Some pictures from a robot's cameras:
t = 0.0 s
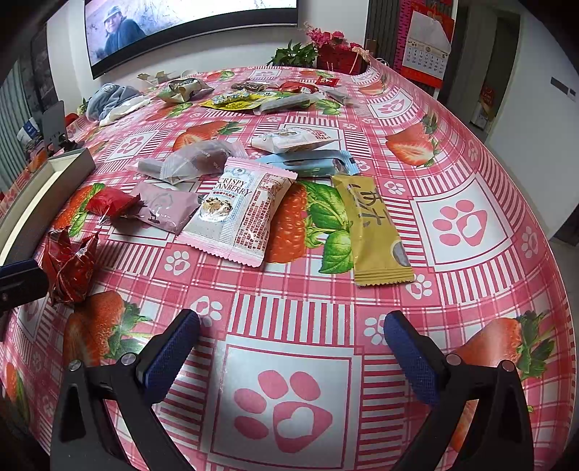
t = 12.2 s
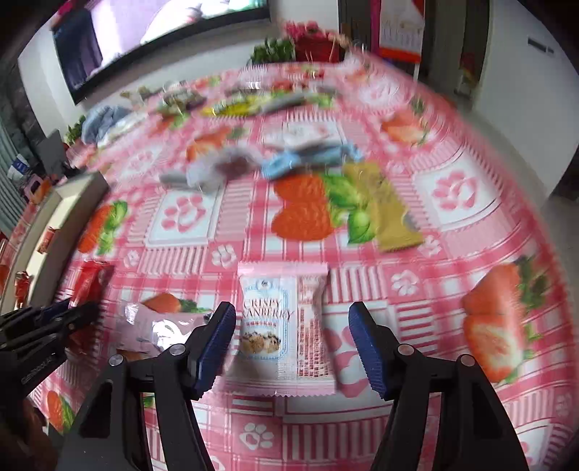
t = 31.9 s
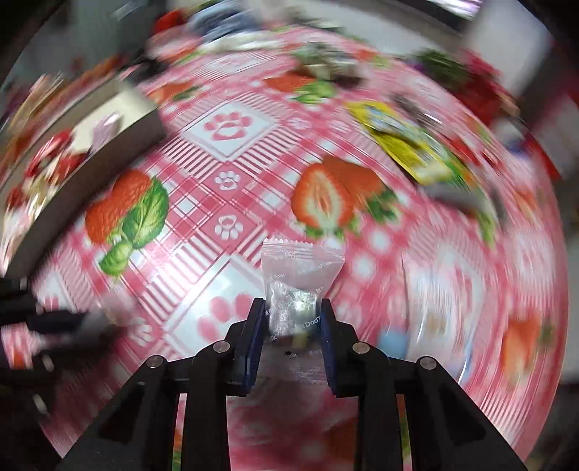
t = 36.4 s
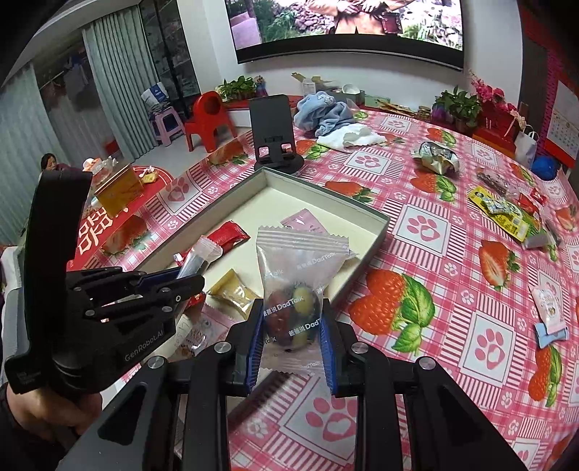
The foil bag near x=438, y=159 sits 0.314 meters from the camera.
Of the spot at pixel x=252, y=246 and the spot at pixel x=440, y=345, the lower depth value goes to the spot at pixel x=440, y=345.
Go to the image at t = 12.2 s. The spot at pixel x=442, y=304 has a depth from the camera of 0.124 meters.
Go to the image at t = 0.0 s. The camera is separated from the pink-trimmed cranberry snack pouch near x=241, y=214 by 0.133 meters.
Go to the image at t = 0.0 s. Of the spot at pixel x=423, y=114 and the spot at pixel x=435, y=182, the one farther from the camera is the spot at pixel x=423, y=114.
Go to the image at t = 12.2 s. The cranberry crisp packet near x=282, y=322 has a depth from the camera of 0.113 meters.
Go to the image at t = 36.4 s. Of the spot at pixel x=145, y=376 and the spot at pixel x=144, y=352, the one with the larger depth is the spot at pixel x=144, y=352.
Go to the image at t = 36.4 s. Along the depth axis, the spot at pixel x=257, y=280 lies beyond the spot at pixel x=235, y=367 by 0.169 meters.
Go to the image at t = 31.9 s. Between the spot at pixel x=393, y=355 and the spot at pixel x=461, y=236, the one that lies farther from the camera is the spot at pixel x=461, y=236.
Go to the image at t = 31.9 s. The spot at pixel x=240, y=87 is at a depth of 0.203 meters.
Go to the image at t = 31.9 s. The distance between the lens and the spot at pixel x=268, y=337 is 0.109 meters.
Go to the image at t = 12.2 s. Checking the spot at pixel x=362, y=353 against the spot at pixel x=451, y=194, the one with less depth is the spot at pixel x=362, y=353.
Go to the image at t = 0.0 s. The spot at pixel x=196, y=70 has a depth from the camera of 1.182 meters.
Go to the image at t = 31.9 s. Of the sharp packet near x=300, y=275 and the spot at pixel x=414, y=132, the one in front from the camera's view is the sharp packet near x=300, y=275.
